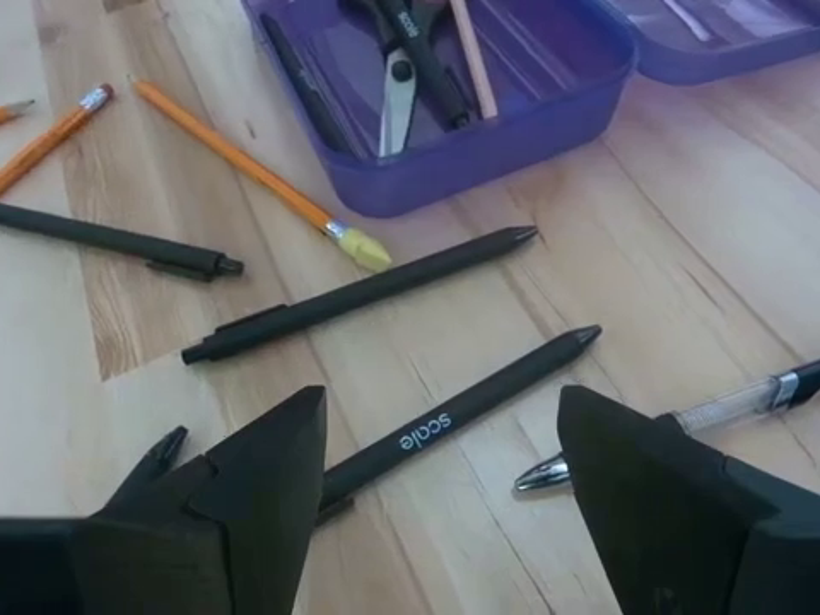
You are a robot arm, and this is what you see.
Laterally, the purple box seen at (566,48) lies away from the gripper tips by 72 mm to the right.
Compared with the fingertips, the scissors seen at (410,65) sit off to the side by 3 mm to the left.
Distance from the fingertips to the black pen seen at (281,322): 114 mm.
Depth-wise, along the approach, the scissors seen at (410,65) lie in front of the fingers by 206 mm.
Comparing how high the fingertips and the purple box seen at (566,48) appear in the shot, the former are lower.
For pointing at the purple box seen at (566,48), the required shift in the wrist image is up.
